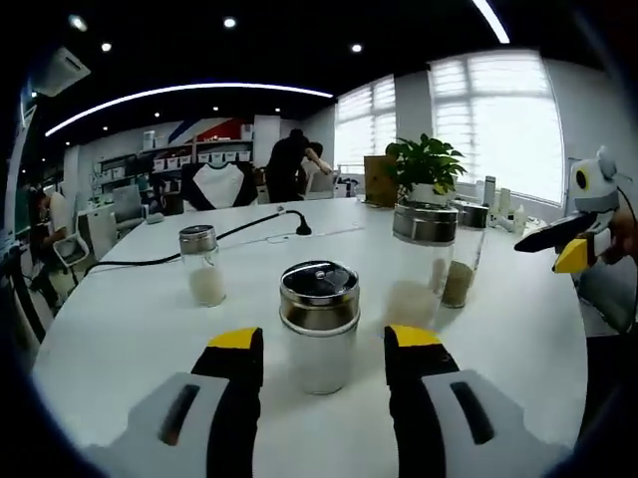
How far is the spot at <175, 167> from where the picture was taken in metres? Round it.
That's 3.6m.

What's the depth of the spot at <252, 257> in this frame in metres? Round it.
Somewhere near 0.4m.

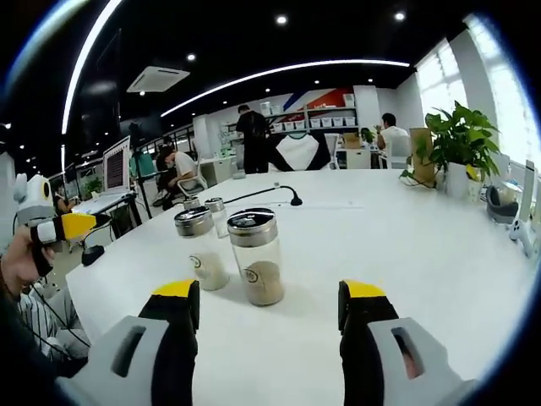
How far is the spot at <183, 288> from where the picture was taken in metres? Round it.
That's 0.1m.

What's the depth of the spot at <317, 185> in this frame in metres? Round it.
Somewhere near 0.7m.

